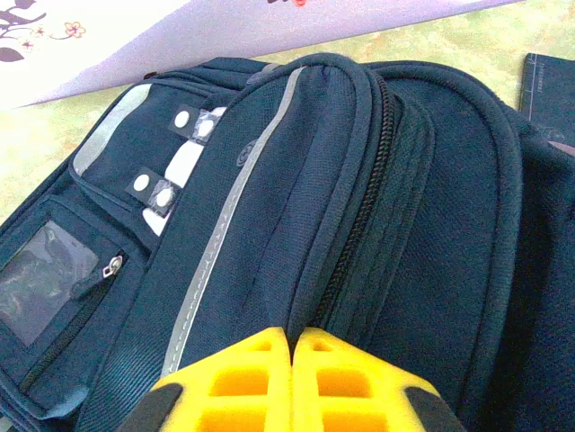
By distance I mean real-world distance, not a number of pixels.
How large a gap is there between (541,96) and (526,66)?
54mm

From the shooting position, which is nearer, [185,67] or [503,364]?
[503,364]

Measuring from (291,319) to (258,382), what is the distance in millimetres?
23

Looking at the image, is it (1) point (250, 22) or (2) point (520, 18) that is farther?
(2) point (520, 18)

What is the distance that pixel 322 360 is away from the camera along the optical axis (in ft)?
0.238

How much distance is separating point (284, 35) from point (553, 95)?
0.345 meters

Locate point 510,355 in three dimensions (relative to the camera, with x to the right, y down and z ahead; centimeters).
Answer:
(7.5, 4.7, 11.8)

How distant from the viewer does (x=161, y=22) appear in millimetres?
391

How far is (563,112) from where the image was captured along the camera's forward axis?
42.0 centimetres

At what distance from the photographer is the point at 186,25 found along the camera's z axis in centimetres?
40.3

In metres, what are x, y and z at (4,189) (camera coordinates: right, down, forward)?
(-0.308, -0.028, 0.380)

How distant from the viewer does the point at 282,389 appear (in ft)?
0.204

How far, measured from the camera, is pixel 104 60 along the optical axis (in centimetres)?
40.7

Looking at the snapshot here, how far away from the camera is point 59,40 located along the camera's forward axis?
371 mm

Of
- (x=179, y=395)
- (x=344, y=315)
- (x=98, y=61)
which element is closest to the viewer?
(x=179, y=395)

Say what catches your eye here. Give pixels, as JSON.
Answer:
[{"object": "student bag", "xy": [359, 180]}]

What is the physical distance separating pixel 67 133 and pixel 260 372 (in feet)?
1.447

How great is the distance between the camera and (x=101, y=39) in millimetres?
385
